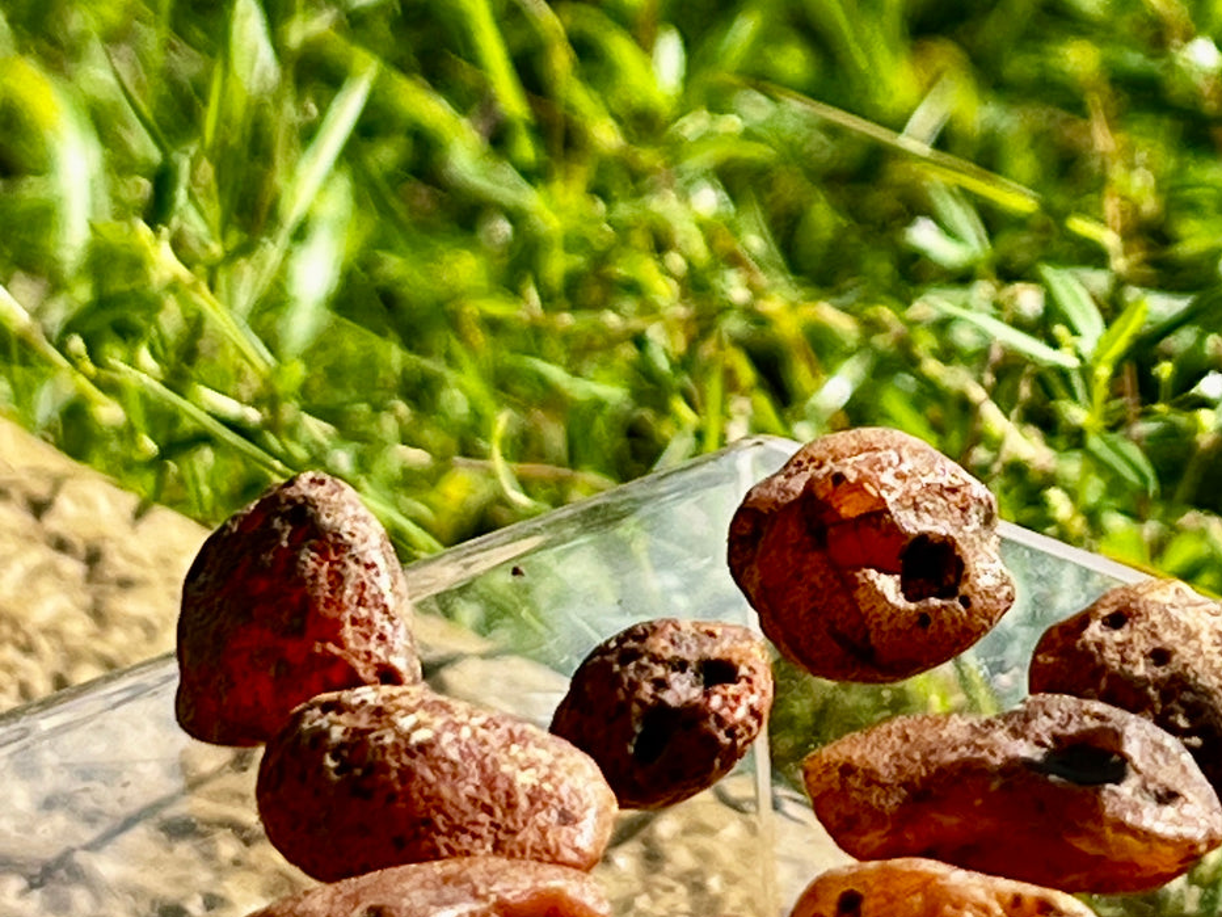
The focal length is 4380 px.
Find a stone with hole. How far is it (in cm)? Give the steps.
Position in the image: (1024, 795)
Opposite edges: (804, 779), (1221, 810)
Size in pixels = √((1221 - 804)² + (810 - 779)²) = 418 px
True size ≈ 2.9 cm
Distance from the camera = focal length · true size / size in pixels = 4380 · 2.9 / 418 = 30.4 cm
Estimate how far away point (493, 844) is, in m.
0.302
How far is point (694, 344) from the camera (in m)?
0.451
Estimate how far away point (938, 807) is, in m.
0.307
